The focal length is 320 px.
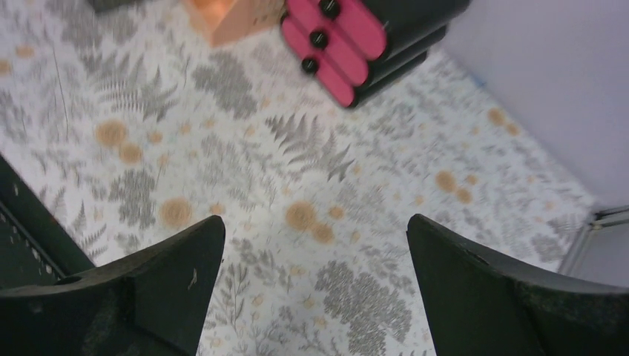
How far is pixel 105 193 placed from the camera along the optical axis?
0.418 m

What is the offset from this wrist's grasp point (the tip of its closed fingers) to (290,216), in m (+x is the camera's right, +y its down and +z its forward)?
(-0.039, 0.033, 0.319)

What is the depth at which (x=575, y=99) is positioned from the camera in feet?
1.808

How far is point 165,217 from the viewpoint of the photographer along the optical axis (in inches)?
16.77

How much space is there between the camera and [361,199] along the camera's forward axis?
0.505m

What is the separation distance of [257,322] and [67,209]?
0.280m

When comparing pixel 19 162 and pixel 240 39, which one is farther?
pixel 240 39

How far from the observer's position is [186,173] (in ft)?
1.482

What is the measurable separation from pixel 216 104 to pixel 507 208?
1.735 ft

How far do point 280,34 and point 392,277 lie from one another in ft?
1.488

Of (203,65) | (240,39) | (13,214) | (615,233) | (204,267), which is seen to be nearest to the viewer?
(204,267)

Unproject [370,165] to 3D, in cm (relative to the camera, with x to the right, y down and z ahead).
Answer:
(8.7, -2.8, 53.0)

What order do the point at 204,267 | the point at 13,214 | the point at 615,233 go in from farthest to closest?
the point at 615,233 > the point at 13,214 > the point at 204,267

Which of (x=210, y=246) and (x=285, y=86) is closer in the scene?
(x=210, y=246)

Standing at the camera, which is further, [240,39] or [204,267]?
[240,39]

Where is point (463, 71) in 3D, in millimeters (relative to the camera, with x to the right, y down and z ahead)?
(300, -227, 657)

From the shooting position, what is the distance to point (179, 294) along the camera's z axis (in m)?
0.100

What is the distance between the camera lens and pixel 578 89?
0.539 metres

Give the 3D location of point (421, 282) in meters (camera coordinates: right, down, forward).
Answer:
(0.042, 0.041, 0.130)

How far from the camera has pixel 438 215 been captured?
20.84 inches

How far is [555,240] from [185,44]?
724 mm

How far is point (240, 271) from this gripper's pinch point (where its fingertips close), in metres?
0.312

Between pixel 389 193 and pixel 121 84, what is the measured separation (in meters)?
0.441

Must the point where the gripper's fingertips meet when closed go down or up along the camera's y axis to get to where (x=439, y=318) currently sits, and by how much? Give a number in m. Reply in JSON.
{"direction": "down", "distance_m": 0.029}

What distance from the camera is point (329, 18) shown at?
0.418 meters

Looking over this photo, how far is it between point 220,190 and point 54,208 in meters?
0.202

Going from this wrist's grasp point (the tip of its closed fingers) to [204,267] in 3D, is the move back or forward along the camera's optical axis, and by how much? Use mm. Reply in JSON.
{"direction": "back", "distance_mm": 28}
